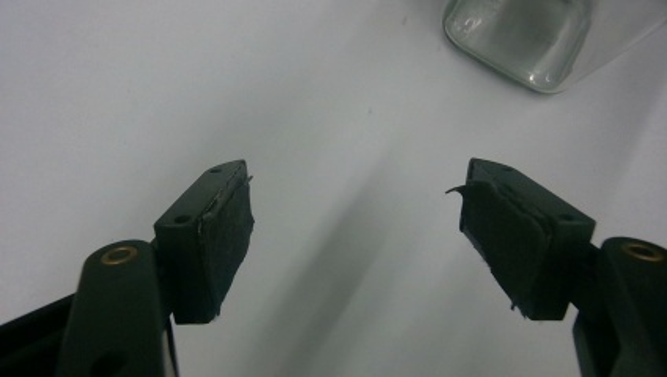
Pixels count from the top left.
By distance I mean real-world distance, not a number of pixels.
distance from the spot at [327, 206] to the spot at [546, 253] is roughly 10 centimeters
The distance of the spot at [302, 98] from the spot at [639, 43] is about 18 centimeters.
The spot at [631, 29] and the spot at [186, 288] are 25 centimeters apart.
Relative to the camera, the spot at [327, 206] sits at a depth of 16 centimeters.
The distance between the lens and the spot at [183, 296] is 7 centimeters.
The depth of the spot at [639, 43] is 18 centimeters.
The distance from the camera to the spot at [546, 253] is 7 centimeters.
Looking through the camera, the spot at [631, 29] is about 18 centimeters away.
